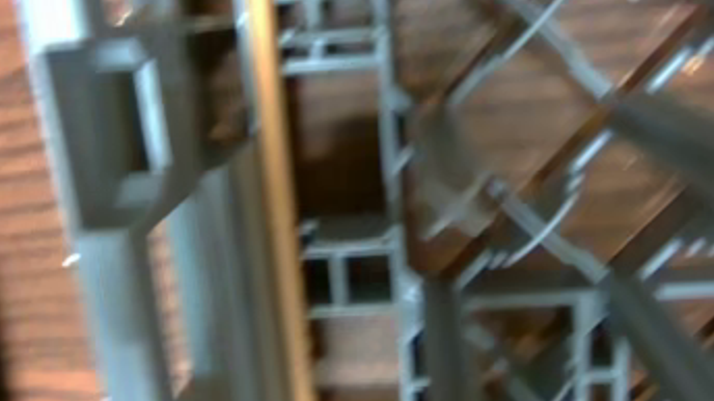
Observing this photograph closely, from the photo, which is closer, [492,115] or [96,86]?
[96,86]

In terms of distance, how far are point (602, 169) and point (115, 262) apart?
14.4 cm

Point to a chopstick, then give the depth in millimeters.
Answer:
(268, 150), 178 millimeters

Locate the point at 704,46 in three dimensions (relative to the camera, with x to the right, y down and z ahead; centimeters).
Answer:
(9.6, -4.3, 18.7)

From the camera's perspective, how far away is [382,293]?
0.201 meters

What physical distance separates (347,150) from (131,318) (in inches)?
3.92

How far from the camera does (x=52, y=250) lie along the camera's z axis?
218 mm

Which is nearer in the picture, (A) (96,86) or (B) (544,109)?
(A) (96,86)

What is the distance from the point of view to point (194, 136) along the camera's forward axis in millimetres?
140

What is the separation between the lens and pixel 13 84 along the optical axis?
203 mm

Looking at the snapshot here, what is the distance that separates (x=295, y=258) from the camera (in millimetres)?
189

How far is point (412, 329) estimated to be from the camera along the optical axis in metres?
0.203

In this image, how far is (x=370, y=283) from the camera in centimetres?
20.3

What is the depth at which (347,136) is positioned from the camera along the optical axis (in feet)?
0.643

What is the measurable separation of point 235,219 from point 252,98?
0.035 meters

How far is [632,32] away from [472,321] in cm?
9.4

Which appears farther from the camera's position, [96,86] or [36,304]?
[36,304]

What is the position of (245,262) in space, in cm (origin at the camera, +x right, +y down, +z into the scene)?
(-2.7, 1.5, 16.5)
